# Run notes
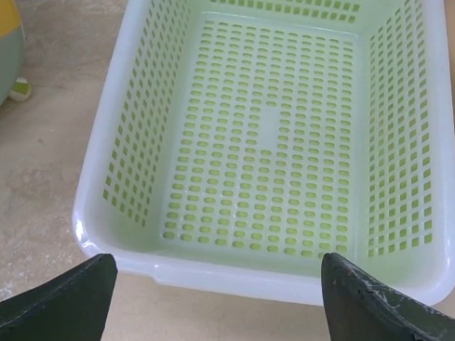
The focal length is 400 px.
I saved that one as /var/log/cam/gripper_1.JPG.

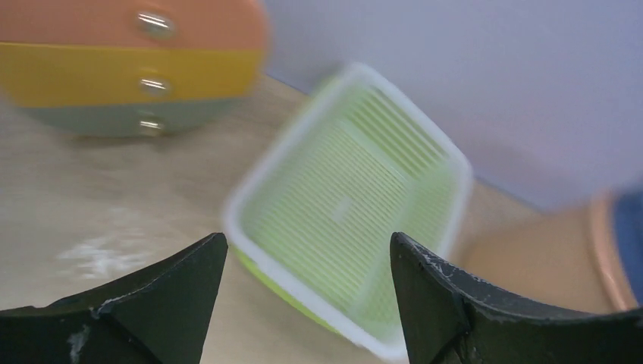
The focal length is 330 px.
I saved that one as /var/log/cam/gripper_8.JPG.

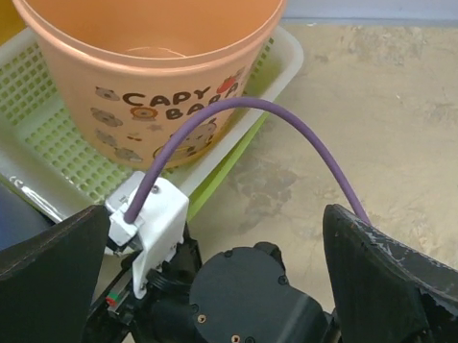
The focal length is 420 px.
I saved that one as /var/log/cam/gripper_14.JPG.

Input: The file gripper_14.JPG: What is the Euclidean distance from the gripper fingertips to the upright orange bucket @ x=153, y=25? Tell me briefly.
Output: Around 42.2cm, I'd say.
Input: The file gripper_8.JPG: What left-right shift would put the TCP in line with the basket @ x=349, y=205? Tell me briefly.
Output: That's 4.5cm to the right.
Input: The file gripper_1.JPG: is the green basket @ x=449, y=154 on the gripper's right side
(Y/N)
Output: Y
